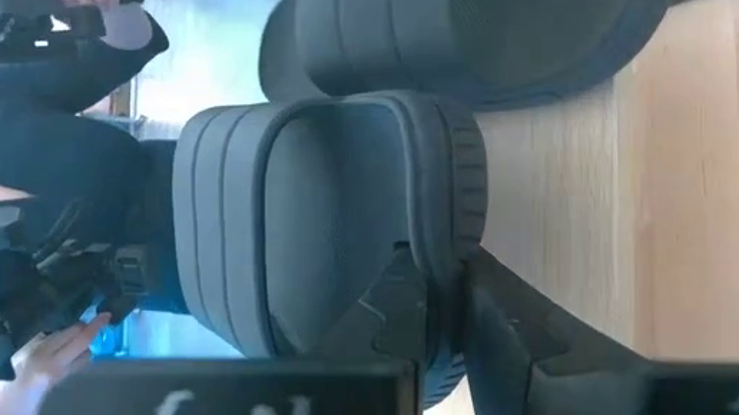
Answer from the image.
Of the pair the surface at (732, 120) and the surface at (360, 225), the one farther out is the surface at (732, 120).
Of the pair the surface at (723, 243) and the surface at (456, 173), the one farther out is the surface at (723, 243).
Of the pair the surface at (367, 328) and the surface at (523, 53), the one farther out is the surface at (523, 53).
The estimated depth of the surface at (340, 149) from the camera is 115 millimetres.
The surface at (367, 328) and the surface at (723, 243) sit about 251 millimetres from each other.
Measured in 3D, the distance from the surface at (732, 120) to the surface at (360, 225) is 233 millimetres.
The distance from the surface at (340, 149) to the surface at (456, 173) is 32 millimetres.
